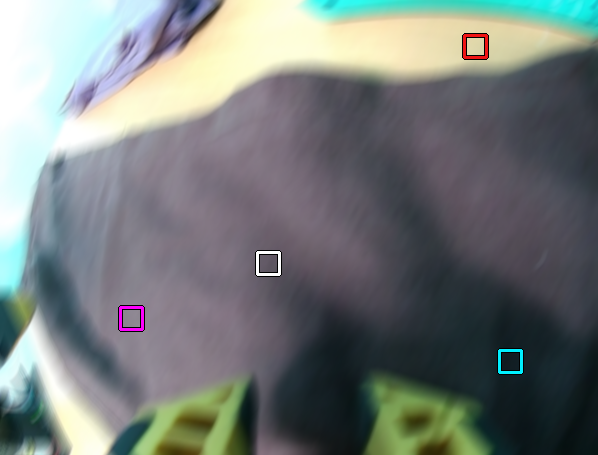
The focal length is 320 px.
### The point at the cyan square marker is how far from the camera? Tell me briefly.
Depth: 7.3 centimetres.

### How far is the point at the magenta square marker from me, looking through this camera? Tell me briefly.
15.1 centimetres, roughly.

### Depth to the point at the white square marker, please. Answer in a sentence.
It's about 11.4 centimetres away.

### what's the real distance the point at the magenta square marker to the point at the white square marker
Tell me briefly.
Roughly 9.9 centimetres in a straight line.

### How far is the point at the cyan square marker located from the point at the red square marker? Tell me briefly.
About 12.0 centimetres, straight-line.

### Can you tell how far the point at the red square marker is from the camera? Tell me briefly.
9.8 centimetres from the camera.

